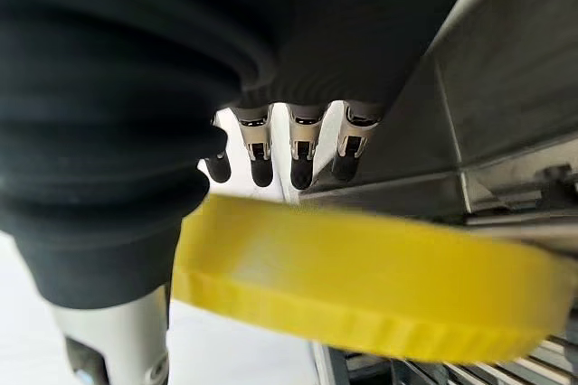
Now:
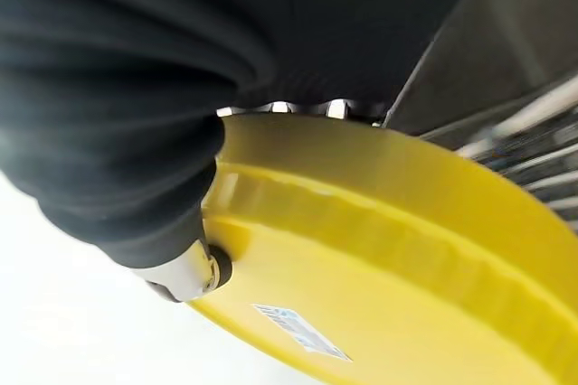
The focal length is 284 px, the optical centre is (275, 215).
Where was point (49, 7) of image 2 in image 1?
on the gripper
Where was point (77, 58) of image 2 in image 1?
on the gripper
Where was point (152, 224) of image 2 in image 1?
on the gripper
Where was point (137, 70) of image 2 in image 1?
on the gripper
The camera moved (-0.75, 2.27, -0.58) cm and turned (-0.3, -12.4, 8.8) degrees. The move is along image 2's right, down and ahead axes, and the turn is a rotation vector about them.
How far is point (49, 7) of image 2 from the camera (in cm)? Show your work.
Same point in image 1: it moves with the camera, so can't triangulate
Depth ≈ 3.3 cm
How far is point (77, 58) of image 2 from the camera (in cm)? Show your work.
Same point in image 1: it moves with the camera, so can't triangulate
Depth ≈ 4.1 cm
